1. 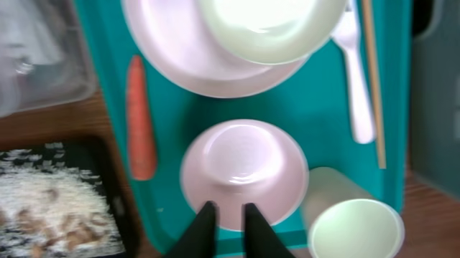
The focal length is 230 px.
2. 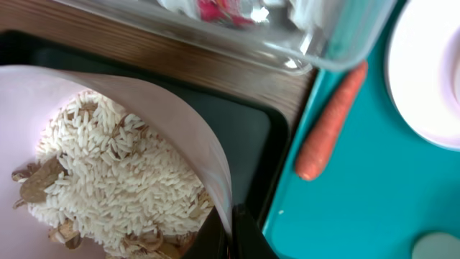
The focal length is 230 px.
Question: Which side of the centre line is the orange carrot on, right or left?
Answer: Right.

